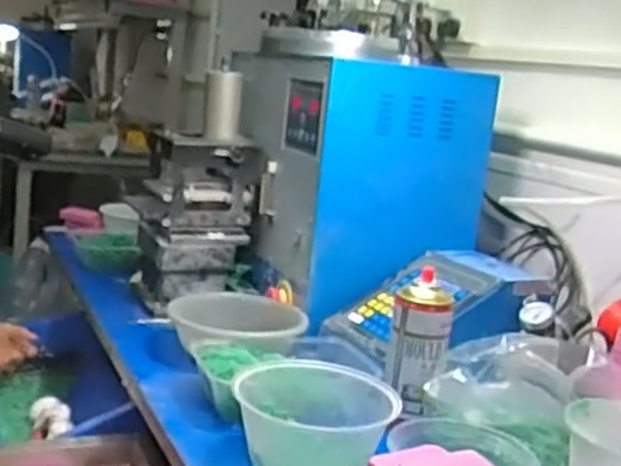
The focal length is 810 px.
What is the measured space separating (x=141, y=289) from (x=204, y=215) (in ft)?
0.637

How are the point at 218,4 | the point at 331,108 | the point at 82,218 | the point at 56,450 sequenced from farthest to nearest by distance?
the point at 218,4, the point at 82,218, the point at 331,108, the point at 56,450

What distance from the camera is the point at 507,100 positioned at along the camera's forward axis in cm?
131.1

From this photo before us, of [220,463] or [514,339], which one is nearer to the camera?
[220,463]

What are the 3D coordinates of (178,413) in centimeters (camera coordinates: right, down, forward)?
(-14.8, 20.3, 90.1)

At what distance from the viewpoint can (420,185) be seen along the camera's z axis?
1.135 m

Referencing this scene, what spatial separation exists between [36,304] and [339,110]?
95.2 centimetres

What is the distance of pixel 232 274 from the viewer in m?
1.299

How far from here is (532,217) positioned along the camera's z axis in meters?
1.229

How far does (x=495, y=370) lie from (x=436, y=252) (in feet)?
0.764

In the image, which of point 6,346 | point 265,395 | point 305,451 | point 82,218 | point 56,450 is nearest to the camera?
point 305,451

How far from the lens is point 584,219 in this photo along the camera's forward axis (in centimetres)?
119.5

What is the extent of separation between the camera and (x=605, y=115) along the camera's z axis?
3.871 feet

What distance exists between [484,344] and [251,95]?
1.902 feet

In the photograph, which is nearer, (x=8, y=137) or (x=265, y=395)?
(x=265, y=395)

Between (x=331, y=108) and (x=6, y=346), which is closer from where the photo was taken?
(x=331, y=108)

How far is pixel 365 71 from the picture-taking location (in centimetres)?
106.2

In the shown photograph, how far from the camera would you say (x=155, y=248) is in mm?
1233

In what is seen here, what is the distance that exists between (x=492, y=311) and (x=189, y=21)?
1932mm

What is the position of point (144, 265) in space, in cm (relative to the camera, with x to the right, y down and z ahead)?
(-28.1, 5.4, 135.3)

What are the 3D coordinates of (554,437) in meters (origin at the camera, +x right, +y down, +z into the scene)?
(0.257, 0.216, 0.862)

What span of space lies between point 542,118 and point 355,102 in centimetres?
35.8

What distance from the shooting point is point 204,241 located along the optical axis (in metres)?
1.208
